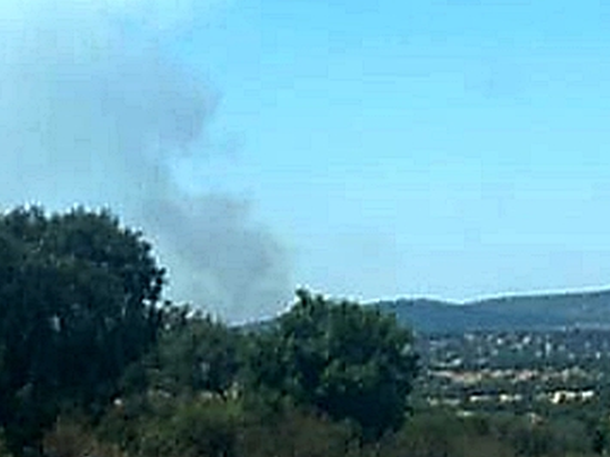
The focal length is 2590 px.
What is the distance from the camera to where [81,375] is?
79254mm

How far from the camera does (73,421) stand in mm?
78288

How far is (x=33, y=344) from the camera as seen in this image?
78252 mm

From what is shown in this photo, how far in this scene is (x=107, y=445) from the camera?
7697cm

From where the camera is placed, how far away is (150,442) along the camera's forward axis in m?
78.1

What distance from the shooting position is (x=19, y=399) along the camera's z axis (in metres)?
77.9

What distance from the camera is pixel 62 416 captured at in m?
78.2
